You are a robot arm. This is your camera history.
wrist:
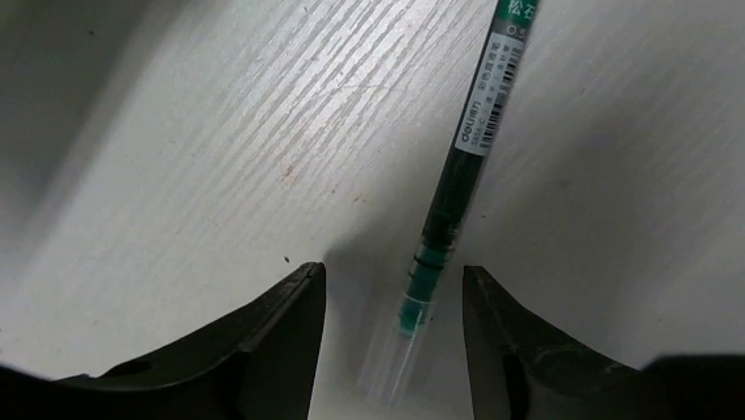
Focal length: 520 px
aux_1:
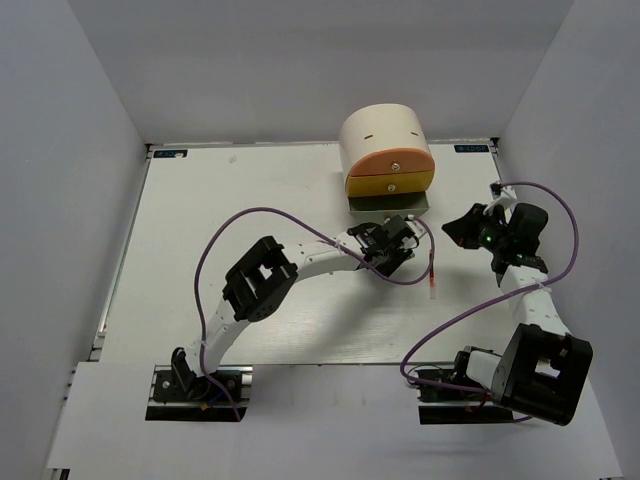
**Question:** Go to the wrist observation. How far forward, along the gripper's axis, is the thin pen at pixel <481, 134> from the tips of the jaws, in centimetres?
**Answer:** 2.0 cm.

